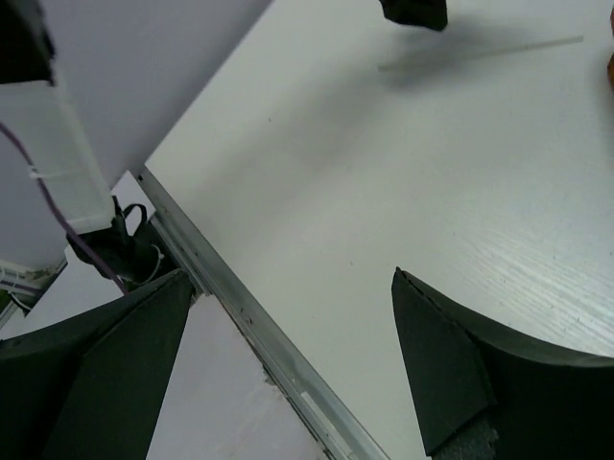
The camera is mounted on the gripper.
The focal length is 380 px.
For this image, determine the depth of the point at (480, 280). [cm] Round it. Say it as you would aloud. Thirty-four centimetres
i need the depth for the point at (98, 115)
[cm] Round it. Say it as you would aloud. Seventy-two centimetres
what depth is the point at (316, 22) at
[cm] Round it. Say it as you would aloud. Sixty-five centimetres
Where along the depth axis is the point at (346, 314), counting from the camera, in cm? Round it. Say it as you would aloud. Forty centimetres
